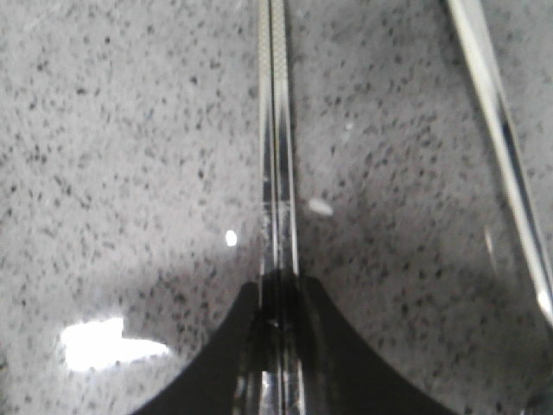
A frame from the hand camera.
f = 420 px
Q1. In this picture, how far from the camera is the spot at column 505, row 83? In mm, please.
A1. 123 mm

Q2. From where this photo was taken, how far away is the spot at column 314, row 17? In mm, please.
A2. 125 mm

Q3. What depth would a depth sensor at the camera report for the spot at column 198, row 86? In mm, please.
A3. 126 mm

Q4. What's the depth of the spot at column 181, row 238 in this frame? In mm, please.
A4. 127 mm

Q5. what is distance of the spot at column 512, row 165 to the camera
In mm, please.
A5. 123 mm

Q6. I'm wondering how far the spot at column 314, row 17 is from the spot at column 198, row 86. In mm, please.
A6. 39 mm

